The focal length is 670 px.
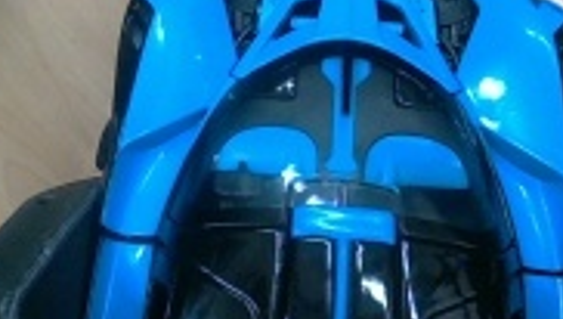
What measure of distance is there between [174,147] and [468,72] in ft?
0.123

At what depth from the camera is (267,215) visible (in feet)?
0.260

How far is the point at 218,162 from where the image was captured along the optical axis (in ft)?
0.270

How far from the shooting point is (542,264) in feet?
0.252

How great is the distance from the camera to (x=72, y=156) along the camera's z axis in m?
0.315

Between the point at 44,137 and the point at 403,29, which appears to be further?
the point at 44,137

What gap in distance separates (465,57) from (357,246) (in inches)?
1.12

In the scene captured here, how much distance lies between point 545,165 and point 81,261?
5.5 centimetres

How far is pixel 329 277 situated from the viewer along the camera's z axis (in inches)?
2.97

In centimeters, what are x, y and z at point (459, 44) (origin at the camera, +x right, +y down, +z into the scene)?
(2.2, -1.4, 8.7)

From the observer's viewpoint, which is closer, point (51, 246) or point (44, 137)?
point (51, 246)

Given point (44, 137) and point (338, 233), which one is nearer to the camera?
point (338, 233)

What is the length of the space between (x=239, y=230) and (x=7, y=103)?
28.6 cm

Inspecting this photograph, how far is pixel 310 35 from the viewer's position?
0.084 metres

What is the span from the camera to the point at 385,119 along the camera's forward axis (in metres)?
0.083

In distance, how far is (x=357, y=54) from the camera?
85 millimetres

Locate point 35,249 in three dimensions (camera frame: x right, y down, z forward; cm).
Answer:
(-2.5, 0.9, 6.9)

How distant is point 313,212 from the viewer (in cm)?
7.8

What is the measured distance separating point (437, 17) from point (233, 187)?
1.36 inches

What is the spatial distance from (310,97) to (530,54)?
0.028m

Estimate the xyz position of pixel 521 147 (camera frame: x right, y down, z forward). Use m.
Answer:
(0.029, -0.001, 0.081)
